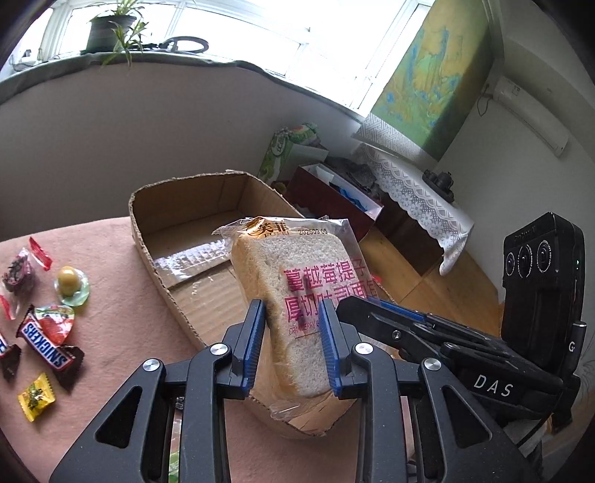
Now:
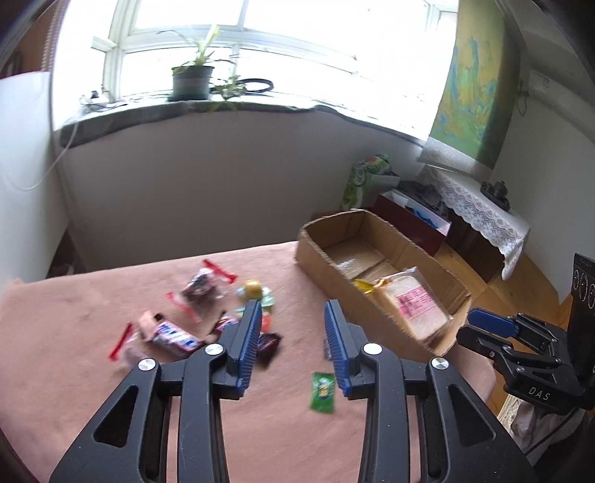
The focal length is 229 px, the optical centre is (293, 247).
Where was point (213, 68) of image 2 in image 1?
[134, 18]
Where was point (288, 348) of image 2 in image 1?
[95, 371]
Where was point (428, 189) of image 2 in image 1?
[361, 169]
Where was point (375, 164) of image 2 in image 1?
[300, 133]
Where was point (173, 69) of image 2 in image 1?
[92, 20]
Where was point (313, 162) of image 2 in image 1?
[225, 124]
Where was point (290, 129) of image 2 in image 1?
[201, 85]
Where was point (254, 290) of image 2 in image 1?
[67, 281]
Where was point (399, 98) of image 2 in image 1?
[349, 78]
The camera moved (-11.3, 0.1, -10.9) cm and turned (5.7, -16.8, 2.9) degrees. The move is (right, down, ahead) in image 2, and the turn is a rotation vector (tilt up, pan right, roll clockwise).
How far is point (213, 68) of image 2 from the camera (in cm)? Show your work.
In image 1: (134, 18)
Lens distortion: too large to triangulate
Depth ≈ 51.4 cm
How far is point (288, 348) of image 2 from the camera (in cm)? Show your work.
In image 1: (95, 371)
Lens distortion: too large to triangulate
Depth ≈ 25.1 cm
